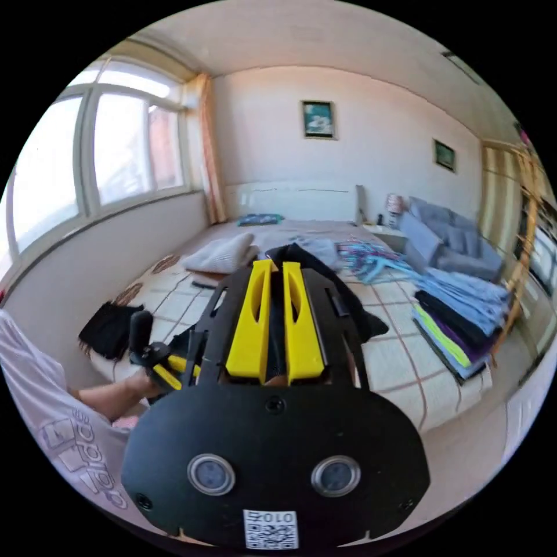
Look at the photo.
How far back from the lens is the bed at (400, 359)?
0.4 m from the camera.
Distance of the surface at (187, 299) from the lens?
It's 0.7 m away.
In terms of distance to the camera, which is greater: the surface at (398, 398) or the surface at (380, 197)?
The surface at (380, 197), by depth.
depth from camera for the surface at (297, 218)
Approximately 2.1 m.
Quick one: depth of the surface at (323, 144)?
Close to 1.6 m.
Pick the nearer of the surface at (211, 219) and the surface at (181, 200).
The surface at (181, 200) is closer to the camera.
